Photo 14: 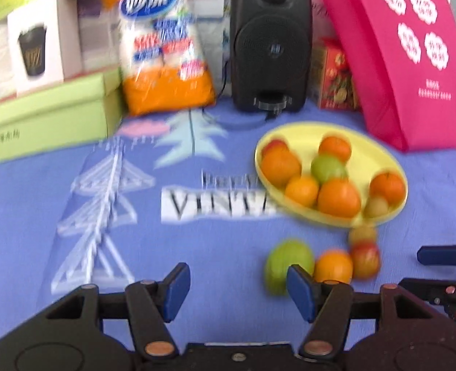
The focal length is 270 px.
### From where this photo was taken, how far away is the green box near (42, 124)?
approximately 12.6 in

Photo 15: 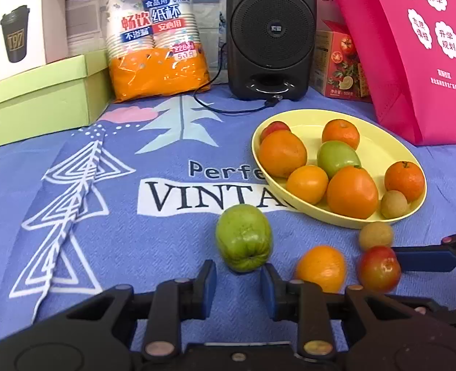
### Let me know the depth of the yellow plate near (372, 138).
approximately 11.7 in

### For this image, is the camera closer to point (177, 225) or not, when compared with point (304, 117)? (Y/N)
Y

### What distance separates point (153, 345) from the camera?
approximately 2.3 in

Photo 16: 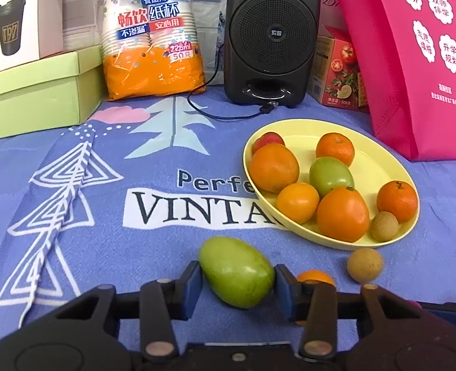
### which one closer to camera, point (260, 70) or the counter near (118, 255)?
the counter near (118, 255)

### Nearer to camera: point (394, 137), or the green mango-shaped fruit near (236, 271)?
the green mango-shaped fruit near (236, 271)

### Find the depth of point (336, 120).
approximately 13.8 in

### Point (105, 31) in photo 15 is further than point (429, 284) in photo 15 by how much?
approximately 7.0 in

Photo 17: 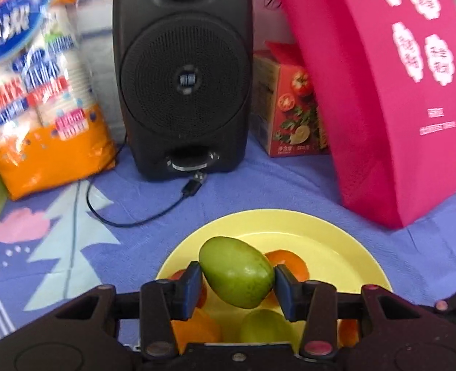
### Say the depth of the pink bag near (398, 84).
approximately 8.3 in

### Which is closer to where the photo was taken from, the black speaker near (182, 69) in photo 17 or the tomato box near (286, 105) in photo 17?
the black speaker

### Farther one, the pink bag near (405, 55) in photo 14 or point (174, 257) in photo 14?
the pink bag near (405, 55) in photo 14

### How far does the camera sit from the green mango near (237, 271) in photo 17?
approximately 5.3 in

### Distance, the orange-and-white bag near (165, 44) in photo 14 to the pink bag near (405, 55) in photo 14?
approximately 15.0 in

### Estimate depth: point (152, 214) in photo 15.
approximately 7.7 in

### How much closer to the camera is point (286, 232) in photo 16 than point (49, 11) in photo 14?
2.8 in

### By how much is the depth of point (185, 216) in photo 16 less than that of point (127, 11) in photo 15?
4.2 in

